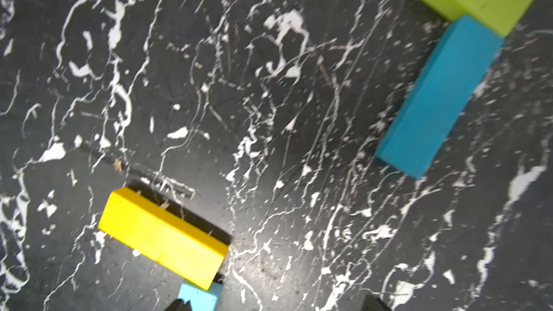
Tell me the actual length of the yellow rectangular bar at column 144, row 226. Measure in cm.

approx. 9 centimetres

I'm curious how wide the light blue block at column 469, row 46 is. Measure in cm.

approx. 3 centimetres

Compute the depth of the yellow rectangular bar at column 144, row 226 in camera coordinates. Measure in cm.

approx. 17 centimetres

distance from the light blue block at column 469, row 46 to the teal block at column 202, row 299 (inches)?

approx. 9 inches

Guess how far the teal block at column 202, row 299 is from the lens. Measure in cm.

approx. 17 centimetres

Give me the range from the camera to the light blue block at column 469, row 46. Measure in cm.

approx. 14 centimetres

